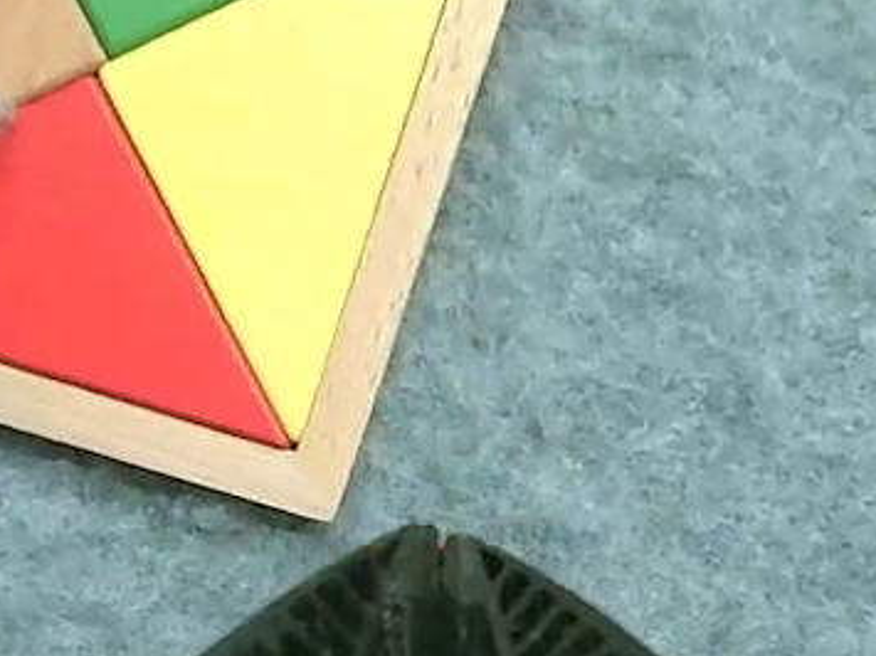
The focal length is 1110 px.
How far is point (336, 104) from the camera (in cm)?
18.3
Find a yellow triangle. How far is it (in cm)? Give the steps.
Pixel: (265, 112)
Edge pixels: (101, 71), (387, 166)
Size in pixels = √((387 − 101)² + (166 − 71)²) = 301 px
Real size ≈ 4.8 cm
Depth = focal length × real size ÷ size in pixels = 1110 × 4.8 ÷ 301 = 17.7 cm
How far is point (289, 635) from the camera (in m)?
0.10
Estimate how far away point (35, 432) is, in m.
0.18
